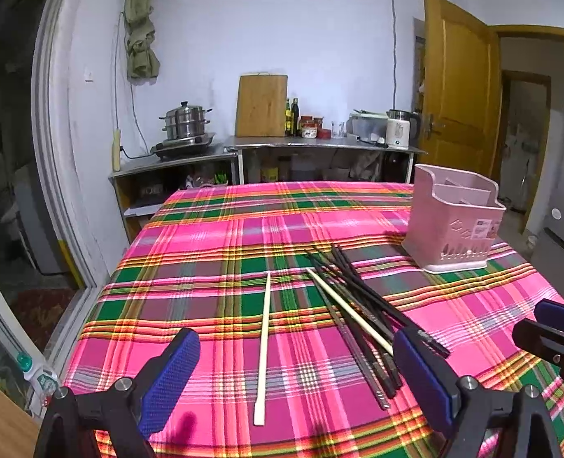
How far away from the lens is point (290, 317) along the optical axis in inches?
10.43

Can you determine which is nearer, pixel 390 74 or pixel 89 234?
pixel 89 234

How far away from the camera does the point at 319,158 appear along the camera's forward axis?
1665mm

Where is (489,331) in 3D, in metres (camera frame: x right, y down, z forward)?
(0.253, 0.118, 0.211)

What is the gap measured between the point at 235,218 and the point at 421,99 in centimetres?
167.0

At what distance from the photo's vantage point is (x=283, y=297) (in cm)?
29.3

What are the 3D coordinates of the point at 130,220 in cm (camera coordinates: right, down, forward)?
(-92.4, -7.7, 134.5)

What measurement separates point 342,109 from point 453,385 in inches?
73.02

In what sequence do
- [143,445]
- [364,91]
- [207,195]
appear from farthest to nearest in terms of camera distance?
[364,91]
[207,195]
[143,445]

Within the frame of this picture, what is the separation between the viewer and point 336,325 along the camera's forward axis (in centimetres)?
25.1

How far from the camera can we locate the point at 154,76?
1350mm

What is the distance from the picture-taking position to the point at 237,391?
18.7 cm

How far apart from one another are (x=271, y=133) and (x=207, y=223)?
4.207 feet

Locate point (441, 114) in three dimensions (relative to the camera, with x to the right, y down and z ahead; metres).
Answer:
(1.031, -0.804, 1.320)

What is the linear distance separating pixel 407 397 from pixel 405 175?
1.54 metres

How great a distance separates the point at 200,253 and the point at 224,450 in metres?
0.29

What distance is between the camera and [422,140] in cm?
140.0

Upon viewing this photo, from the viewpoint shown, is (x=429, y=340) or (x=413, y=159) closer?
(x=429, y=340)

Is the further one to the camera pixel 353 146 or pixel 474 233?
pixel 353 146

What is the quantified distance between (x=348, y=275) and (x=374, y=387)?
0.16 meters

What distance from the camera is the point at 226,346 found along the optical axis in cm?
23.0

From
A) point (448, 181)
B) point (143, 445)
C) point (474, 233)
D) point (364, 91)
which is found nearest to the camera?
point (143, 445)

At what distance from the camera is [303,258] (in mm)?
364
